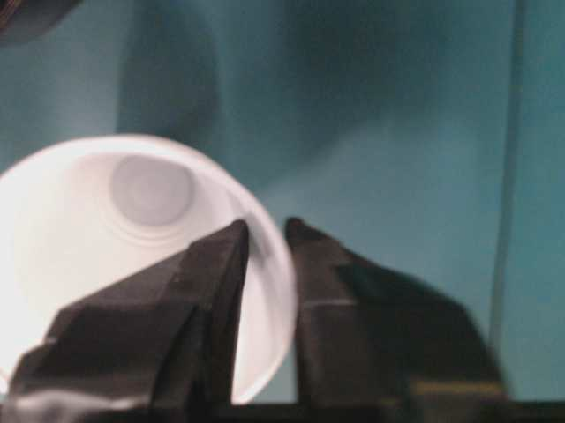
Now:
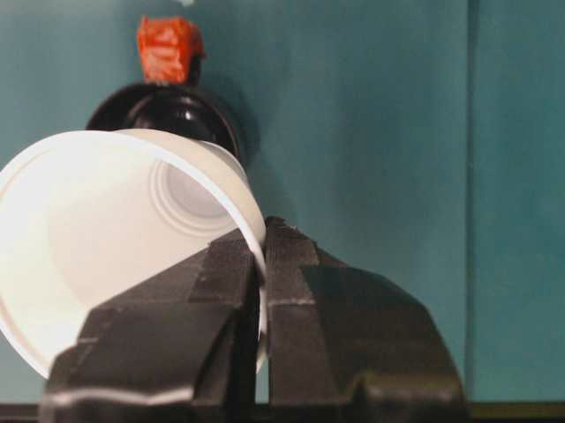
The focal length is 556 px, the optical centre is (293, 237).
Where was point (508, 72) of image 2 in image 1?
out of view
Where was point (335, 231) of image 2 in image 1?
[286, 66]
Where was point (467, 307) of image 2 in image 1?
[503, 195]
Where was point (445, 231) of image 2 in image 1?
[474, 63]
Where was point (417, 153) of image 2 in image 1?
out of view
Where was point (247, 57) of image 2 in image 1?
out of view
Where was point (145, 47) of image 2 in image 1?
out of view
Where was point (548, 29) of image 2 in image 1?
out of view
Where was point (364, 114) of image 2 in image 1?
out of view
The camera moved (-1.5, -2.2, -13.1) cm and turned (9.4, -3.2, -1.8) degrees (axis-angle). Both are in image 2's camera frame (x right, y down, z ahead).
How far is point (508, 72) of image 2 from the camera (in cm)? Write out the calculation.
Match in image 1: out of view, so can't triangulate
Depth ~ 29.4 cm
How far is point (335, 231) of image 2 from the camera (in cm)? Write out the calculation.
Match in image 1: (286, 66)
Lens distortion: small
With the camera's turn undone = (286, 66) rotated by (-9.4, 3.2, 1.8) degrees = (321, 162)
Parallax in y = 162 - 231 = -69 px
Pixels from centre = 162 - 237 = -75 px
Depth = (focal length * move down - pixels from centre * move ahead) / parallax = (556 * (-2.2) - (-75) * (-13.1)) / (-69) = (-1223.2 - 982.5) / (-69) = -2205.7 / (-69) = 32.0 cm
